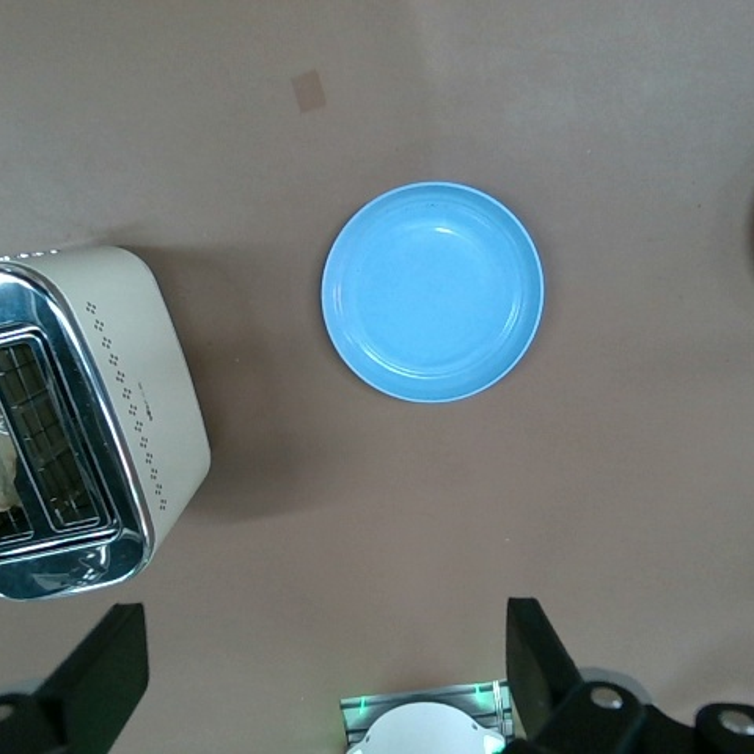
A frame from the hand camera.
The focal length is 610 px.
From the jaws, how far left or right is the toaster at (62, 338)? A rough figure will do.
Left 19 cm

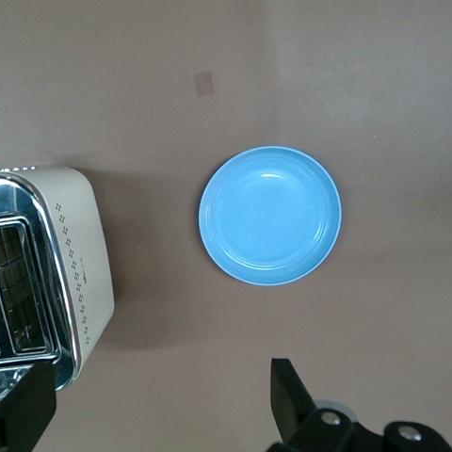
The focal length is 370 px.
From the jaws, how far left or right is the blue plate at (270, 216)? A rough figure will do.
Right 13 cm

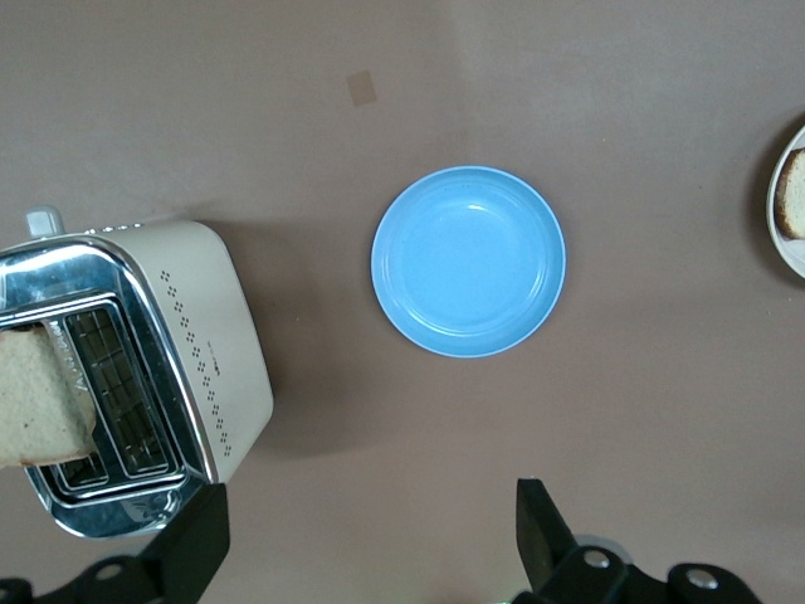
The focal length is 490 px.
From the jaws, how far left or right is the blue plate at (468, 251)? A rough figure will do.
Right 7 cm

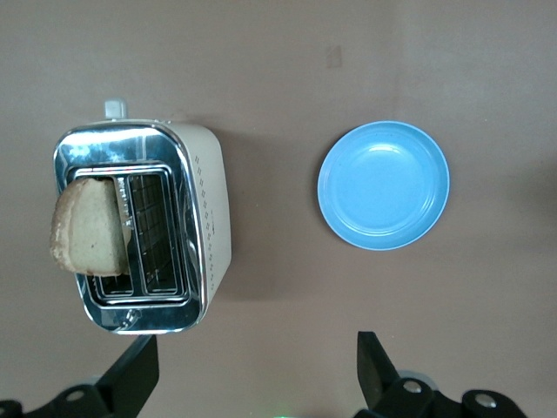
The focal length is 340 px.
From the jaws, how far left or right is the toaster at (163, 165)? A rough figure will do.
Left 11 cm

